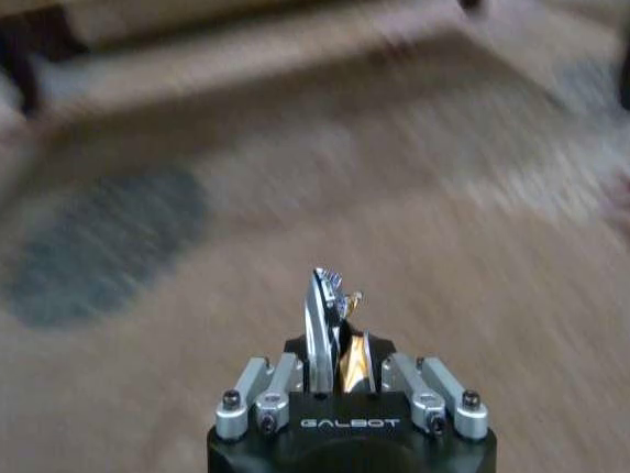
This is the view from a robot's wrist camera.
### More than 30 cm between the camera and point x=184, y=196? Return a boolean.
true

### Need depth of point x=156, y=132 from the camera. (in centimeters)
92.5 cm

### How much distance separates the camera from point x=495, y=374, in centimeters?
38.1 cm

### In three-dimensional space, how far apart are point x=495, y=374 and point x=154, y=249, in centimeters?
53.3 cm

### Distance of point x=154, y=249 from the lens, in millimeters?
614 mm

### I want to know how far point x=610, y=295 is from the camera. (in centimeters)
42.0 cm

